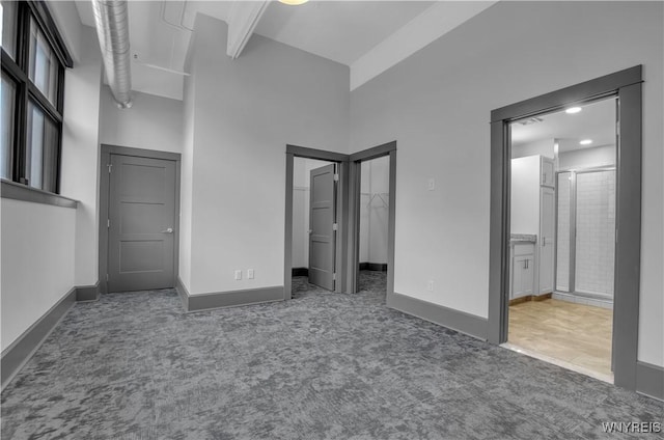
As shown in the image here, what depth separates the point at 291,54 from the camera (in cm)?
463

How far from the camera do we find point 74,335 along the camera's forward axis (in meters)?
3.00

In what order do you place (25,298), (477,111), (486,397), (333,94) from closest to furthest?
(486,397) → (25,298) → (477,111) → (333,94)

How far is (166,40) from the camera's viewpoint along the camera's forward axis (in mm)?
4398

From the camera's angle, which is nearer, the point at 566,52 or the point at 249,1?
the point at 566,52

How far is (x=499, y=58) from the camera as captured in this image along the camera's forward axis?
304cm

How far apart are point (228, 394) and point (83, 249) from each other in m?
3.57

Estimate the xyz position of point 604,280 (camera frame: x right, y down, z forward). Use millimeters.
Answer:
(4262, 950, 4961)

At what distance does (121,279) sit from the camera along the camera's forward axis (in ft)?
16.3

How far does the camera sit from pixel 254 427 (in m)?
1.70

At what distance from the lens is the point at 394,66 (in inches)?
168

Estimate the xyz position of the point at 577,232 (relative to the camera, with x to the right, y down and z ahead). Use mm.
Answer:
(4175, 221, 5395)

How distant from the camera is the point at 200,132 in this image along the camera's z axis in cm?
396

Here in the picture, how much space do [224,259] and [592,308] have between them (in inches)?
204

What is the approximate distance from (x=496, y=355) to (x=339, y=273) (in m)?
2.72

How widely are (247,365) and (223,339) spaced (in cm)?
64

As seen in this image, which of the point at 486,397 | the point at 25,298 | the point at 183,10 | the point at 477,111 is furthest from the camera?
the point at 183,10

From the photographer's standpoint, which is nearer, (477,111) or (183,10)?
(477,111)

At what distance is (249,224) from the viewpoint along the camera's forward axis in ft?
14.0

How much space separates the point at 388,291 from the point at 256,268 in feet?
5.90

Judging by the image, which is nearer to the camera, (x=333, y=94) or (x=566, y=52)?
(x=566, y=52)

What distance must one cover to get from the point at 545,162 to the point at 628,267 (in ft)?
11.3

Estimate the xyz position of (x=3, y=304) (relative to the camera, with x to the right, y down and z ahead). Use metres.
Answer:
(-2.17, 0.56, 2.10)
